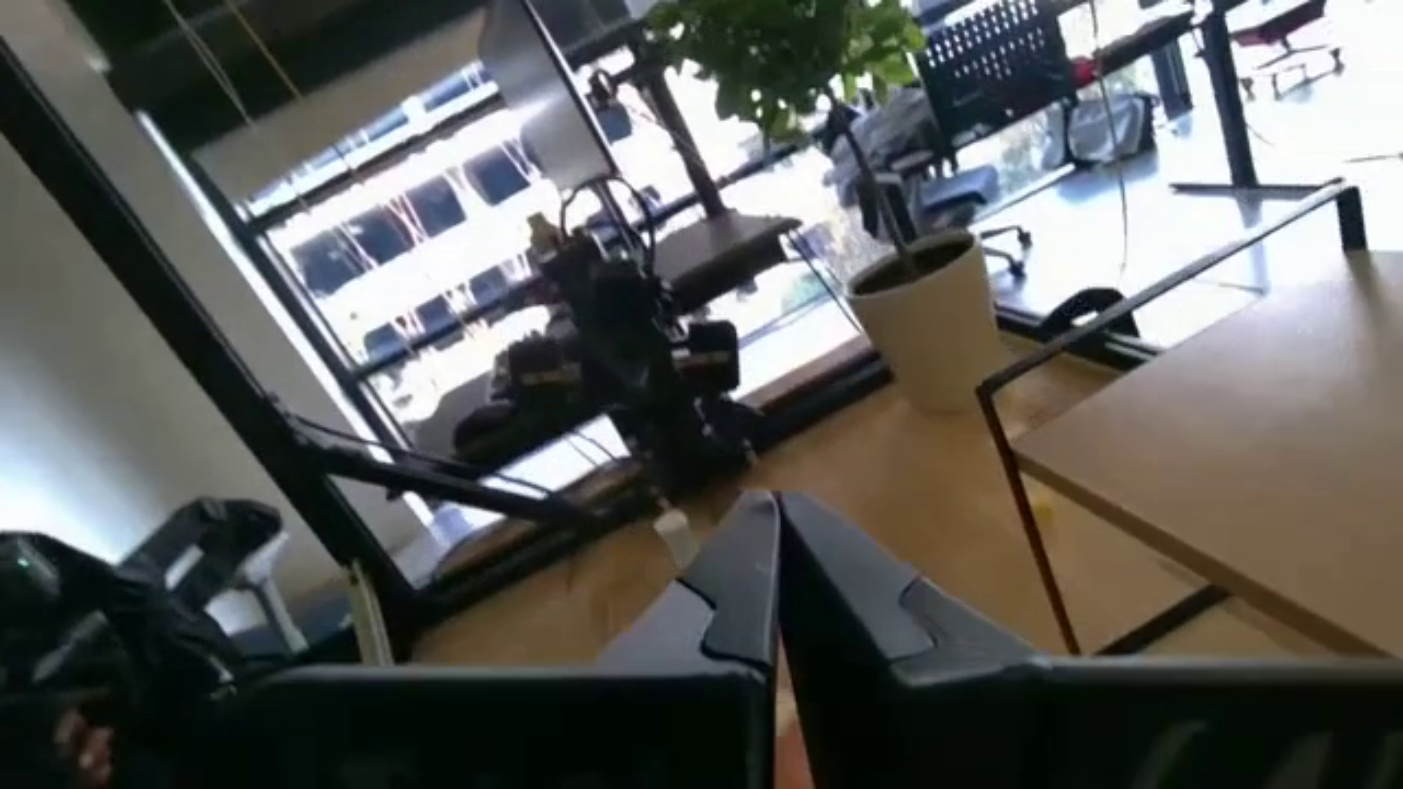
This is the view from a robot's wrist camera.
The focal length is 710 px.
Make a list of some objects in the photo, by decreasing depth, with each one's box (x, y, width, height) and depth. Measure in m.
gray bag: [1043, 94, 110, 75]; 3.787 m
white plant pot: [846, 230, 160, 182]; 0.629 m
small white cup: [653, 508, 46, 62]; 0.600 m
green potted plant: [649, 0, 353, 410]; 0.576 m

